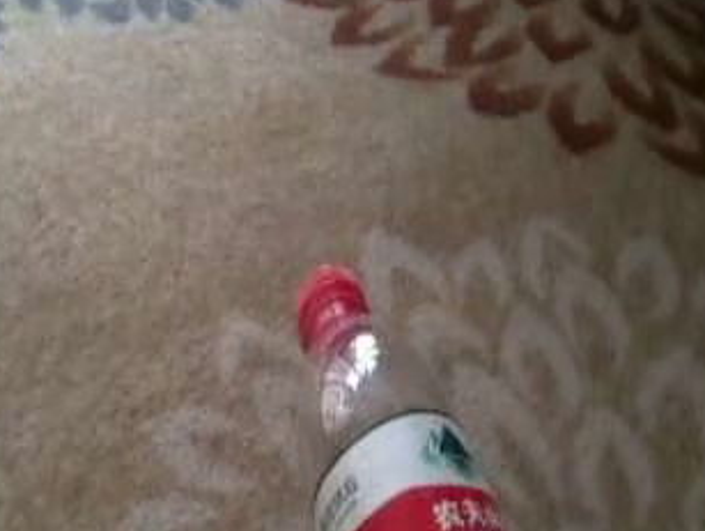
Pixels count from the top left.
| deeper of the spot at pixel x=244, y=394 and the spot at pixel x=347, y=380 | The spot at pixel x=244, y=394 |
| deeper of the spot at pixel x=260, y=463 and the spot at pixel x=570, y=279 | The spot at pixel x=570, y=279 |
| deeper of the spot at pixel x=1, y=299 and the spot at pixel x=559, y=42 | The spot at pixel x=559, y=42 |
